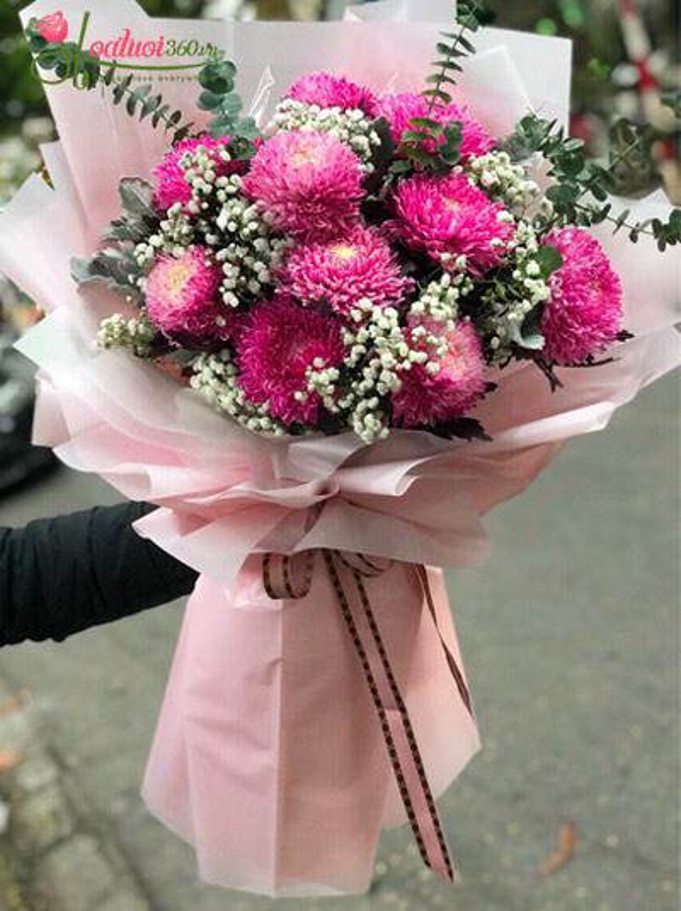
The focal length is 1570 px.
how long is the magenta chrysanthemum flower located at (581,300) actually, not in the image
Tell me briefly.
Taking its longest dimension, the magenta chrysanthemum flower located at (581,300) measures about 0.10 m.
